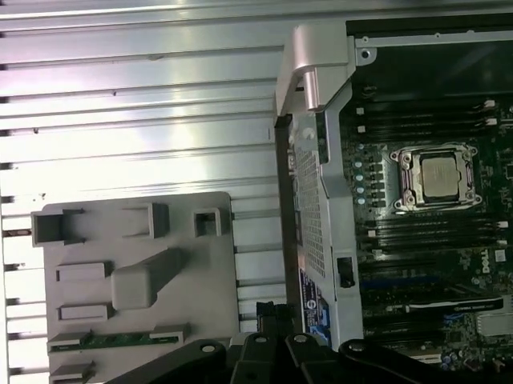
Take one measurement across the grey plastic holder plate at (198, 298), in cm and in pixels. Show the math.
Real size ≈ 21.6 cm
Opposite edges: (45, 278), (234, 264)
Size in pixels = sqrt((234 - 45)^2 + (278 - 264)^2) = 190 px
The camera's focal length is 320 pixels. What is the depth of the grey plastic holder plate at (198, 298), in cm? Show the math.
Distance = focal length * real size / size in pixels = 320 * 21.6 / 190 = 36.4 cm
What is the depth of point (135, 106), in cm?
37.6
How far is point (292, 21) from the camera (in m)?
0.382
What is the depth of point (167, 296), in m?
0.362
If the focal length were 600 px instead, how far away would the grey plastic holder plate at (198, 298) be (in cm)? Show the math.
Distance = focal length * real size / size in pixels = 600 * 21.6 / 190 = 68.2 cm
